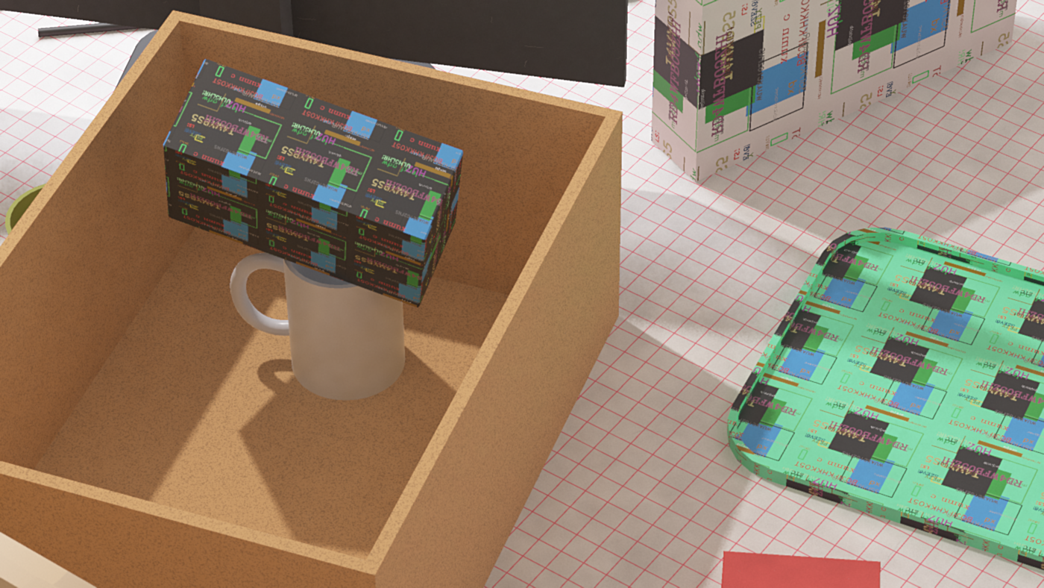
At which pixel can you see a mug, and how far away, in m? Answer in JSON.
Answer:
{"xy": [329, 329], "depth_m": 1.859}

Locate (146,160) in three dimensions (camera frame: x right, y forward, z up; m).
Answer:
(-0.237, 1.914, 0.084)

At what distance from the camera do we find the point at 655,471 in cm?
185.7

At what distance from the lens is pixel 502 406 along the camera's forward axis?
173.3 cm

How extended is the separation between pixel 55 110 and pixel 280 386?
1.074 ft

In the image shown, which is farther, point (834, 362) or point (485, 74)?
point (485, 74)

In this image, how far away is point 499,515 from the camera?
1.784m

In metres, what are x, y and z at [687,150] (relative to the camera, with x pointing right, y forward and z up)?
(0.112, 2.046, 0.097)

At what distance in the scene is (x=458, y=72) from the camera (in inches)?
84.41

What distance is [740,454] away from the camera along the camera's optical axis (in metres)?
1.857

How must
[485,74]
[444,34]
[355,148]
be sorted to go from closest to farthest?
[355,148], [444,34], [485,74]

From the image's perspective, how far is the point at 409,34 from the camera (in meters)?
2.016

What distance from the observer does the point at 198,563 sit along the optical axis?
5.297ft

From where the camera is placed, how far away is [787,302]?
77.45 inches

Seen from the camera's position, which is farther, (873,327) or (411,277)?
(873,327)

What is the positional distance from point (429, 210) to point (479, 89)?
130mm

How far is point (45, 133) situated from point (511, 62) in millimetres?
335

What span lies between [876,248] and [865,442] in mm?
181
